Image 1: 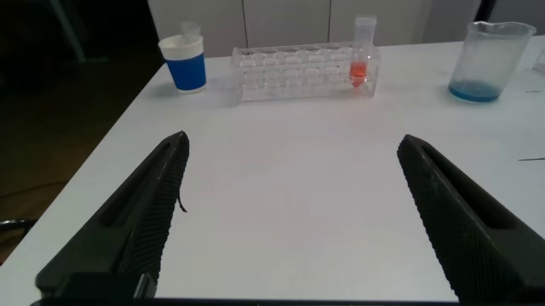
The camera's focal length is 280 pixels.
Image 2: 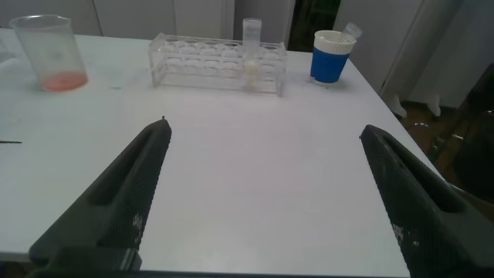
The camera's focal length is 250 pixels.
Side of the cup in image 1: left.
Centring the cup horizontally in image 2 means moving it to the left.
